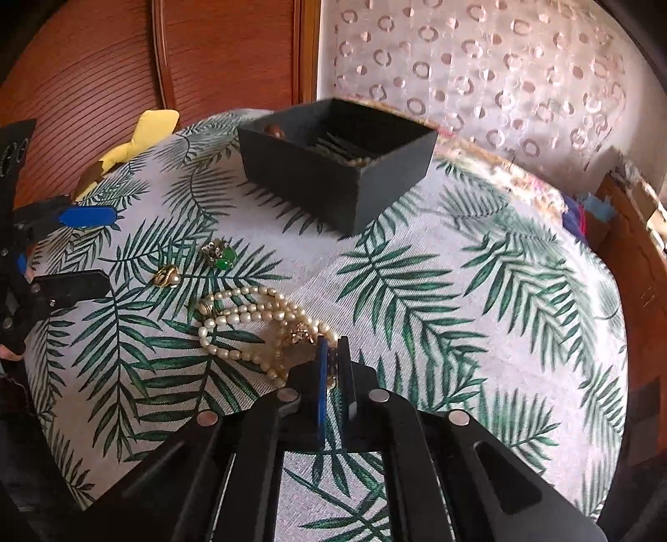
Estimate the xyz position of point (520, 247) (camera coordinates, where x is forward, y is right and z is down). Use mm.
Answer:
(186, 171, -30)

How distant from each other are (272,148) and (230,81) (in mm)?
978

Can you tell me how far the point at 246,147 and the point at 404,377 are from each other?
20.6 centimetres

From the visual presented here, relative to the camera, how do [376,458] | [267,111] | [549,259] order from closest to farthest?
[376,458], [549,259], [267,111]

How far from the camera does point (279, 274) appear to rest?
6.24 inches

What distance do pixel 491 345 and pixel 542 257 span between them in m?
0.13

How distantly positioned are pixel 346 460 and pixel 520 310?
0.15 metres

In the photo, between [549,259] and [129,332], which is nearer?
[129,332]

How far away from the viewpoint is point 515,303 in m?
0.15

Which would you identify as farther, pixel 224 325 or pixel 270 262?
pixel 270 262

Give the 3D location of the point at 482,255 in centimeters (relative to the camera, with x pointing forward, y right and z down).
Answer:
(17.7, 11.9, -2.0)

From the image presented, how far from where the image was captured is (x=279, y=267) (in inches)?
6.40

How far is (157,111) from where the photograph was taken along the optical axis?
1.337 ft

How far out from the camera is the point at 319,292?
153mm

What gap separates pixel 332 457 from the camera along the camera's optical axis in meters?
0.10

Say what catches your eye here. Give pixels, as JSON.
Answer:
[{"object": "pearl necklace", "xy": [246, 317]}, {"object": "wooden wall panel", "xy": [125, 70]}]

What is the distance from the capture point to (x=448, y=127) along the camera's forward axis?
1.55 meters

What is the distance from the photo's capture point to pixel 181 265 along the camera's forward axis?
161 millimetres
